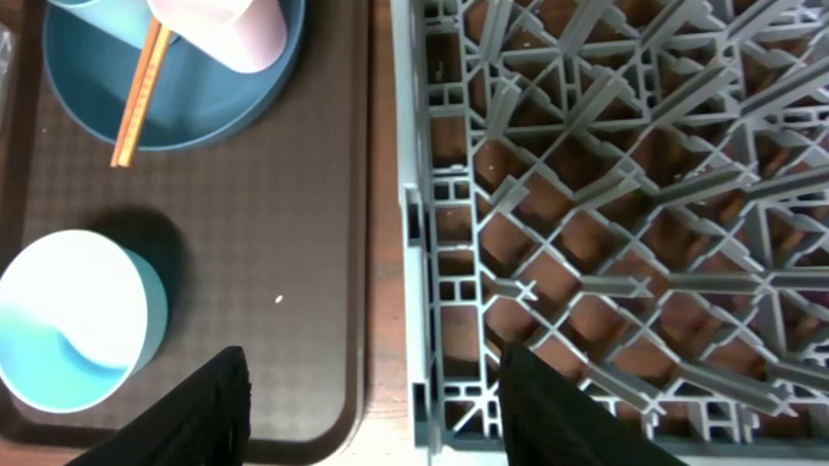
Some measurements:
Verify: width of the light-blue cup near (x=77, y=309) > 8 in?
Nope
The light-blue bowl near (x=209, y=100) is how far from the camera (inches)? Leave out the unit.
14.4
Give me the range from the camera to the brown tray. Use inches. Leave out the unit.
13.9
